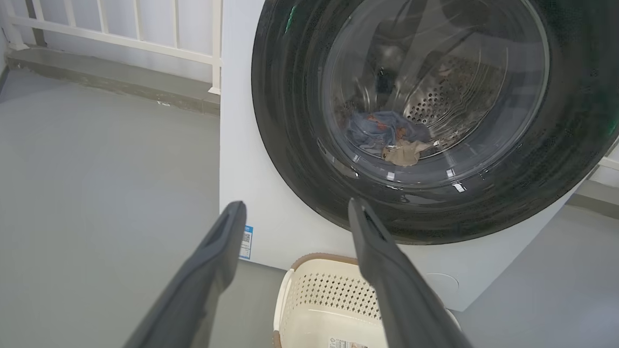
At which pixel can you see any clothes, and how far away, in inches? column 386, row 132, 19.6 in
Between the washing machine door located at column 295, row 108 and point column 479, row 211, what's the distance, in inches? 12.1 in
